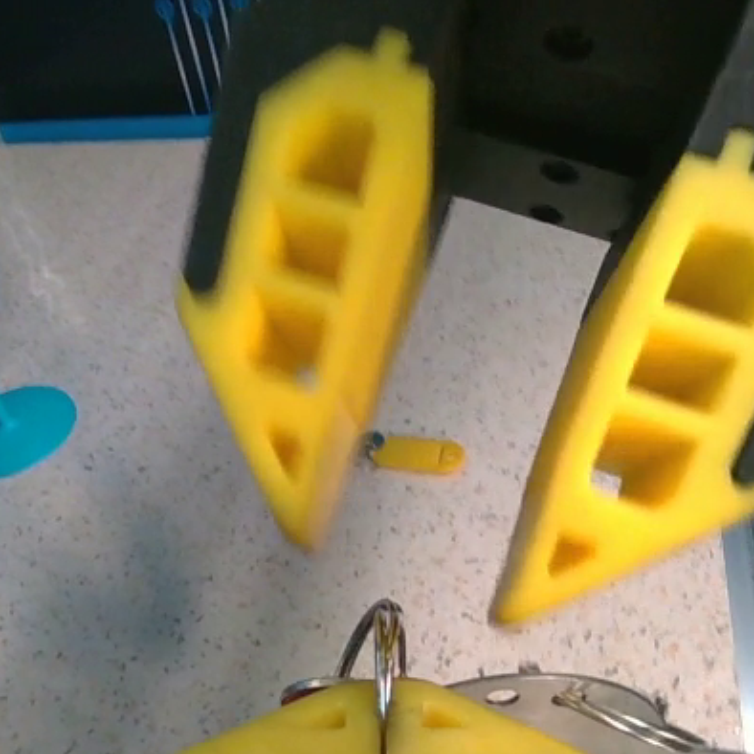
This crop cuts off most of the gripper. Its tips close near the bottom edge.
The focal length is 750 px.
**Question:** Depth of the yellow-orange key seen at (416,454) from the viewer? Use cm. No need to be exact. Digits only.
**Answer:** 38

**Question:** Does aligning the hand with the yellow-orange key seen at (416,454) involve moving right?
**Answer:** yep

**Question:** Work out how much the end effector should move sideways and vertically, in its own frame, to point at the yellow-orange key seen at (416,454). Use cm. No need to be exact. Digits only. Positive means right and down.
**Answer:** [2, 10]

